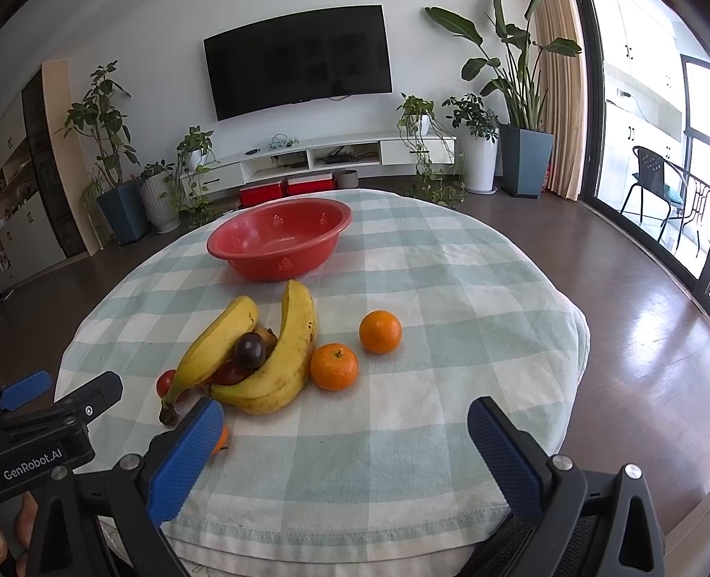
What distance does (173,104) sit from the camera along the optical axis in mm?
1772

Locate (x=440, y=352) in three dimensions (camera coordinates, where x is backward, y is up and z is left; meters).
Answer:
(-0.248, -0.055, -0.075)

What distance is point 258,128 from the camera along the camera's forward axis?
2.037 meters

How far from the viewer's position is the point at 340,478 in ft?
0.535

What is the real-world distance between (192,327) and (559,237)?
188.7 centimetres

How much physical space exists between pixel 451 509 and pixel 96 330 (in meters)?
0.493

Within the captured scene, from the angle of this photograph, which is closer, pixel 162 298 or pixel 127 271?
pixel 162 298

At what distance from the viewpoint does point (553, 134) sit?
1.795 metres

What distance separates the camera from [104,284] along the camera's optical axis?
159.6cm

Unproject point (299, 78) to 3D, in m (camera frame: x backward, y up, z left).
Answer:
(-1.796, 1.587, 0.394)

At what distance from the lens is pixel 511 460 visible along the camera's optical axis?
67 millimetres

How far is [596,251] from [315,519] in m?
1.959

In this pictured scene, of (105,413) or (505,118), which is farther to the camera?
(505,118)

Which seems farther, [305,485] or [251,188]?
[251,188]

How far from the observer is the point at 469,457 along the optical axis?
6.50 inches

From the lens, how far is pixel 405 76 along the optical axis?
181.7 cm

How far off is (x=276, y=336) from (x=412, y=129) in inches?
76.98

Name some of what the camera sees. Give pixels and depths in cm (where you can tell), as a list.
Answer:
- chair (659, 182)
- red bowl (278, 240): 45.9 cm
- TV (298, 51)
